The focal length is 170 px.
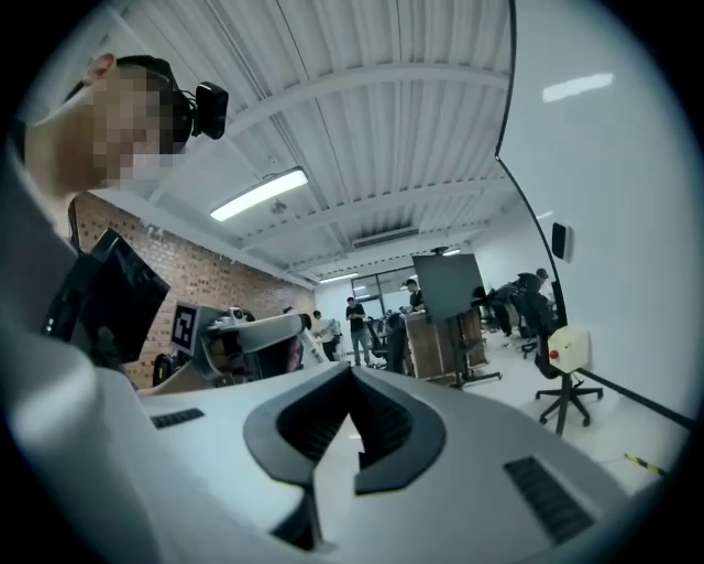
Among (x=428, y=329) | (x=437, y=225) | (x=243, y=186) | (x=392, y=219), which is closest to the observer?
(x=243, y=186)

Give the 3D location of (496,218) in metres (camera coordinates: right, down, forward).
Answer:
(3.764, -1.556, 3.327)

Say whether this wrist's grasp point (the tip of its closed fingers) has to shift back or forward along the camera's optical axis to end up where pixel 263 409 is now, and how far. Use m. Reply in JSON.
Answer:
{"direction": "back", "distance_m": 0.050}

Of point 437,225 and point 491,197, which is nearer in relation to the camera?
point 491,197

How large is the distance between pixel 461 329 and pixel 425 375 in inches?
32.05

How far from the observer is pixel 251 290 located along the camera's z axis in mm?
2820

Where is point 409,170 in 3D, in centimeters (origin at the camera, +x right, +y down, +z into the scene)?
(80.4, -148.6, 196.0)

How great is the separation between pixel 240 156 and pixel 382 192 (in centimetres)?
193.3

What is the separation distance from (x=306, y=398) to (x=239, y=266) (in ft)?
10.617

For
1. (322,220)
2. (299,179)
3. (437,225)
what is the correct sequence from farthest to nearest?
1. (437,225)
2. (322,220)
3. (299,179)

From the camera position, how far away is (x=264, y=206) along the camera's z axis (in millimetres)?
2137

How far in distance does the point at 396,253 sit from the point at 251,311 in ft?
12.046

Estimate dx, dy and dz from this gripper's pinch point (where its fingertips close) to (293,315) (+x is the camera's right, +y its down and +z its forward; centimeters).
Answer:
(-6.2, -0.9, 8.3)

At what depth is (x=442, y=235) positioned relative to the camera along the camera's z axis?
3.877 m

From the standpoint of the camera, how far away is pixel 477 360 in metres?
1.801

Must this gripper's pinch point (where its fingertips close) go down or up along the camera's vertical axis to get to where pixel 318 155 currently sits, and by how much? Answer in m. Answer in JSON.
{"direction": "up", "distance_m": 1.410}

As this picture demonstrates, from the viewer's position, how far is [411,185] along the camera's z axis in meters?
2.275

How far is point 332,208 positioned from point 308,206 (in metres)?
0.381

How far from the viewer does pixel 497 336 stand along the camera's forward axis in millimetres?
3045

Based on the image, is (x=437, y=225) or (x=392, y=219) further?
(x=437, y=225)

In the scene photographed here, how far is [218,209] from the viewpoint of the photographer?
1410 millimetres

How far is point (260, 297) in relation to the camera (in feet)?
9.888

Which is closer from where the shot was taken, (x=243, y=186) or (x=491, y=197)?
(x=243, y=186)

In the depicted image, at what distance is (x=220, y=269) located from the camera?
217.9 centimetres

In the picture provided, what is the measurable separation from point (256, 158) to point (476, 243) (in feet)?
18.201

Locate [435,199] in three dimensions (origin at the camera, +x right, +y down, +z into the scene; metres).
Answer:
(1.555, -1.460, 2.705)

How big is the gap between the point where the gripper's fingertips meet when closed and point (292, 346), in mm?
148
